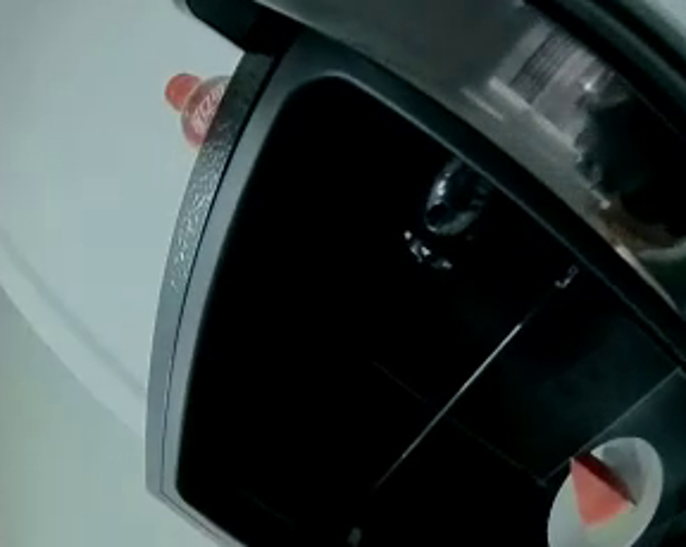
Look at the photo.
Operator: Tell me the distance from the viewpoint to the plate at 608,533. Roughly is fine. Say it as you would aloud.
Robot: two hundred millimetres
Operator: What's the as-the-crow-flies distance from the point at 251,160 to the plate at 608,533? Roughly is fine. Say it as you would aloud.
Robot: three hundred eighty-three millimetres
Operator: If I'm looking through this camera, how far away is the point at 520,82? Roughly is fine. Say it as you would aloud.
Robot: seventy-nine millimetres
